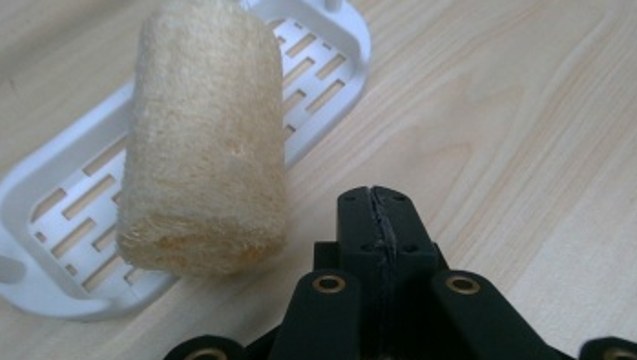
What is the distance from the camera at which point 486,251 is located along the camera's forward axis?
150mm

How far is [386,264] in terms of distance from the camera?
8.0 cm

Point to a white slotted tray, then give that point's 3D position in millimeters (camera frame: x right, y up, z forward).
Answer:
(356, 63), at (17, 51, 174)

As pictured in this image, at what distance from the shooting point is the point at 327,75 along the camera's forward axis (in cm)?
17.9

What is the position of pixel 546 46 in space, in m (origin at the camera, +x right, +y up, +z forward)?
(0.112, 0.065, 0.191)

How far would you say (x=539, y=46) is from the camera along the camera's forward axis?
19.1 cm

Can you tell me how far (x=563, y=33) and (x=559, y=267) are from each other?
0.120 metres

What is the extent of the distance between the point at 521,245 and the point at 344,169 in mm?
76

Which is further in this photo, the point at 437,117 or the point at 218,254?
the point at 437,117

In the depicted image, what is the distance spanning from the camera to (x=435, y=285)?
0.071 meters

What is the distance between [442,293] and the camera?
68mm

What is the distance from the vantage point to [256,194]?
11.6cm

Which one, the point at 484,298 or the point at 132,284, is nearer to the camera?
the point at 484,298

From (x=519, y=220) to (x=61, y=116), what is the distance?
193mm

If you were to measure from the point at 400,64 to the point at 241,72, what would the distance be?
0.293ft

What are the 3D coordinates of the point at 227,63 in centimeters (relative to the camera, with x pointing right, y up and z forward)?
(-2.7, 3.5, 12.1)

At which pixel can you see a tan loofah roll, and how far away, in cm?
[198,130], 11.2 cm

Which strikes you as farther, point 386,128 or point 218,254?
point 386,128

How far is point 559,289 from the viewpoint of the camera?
144 millimetres
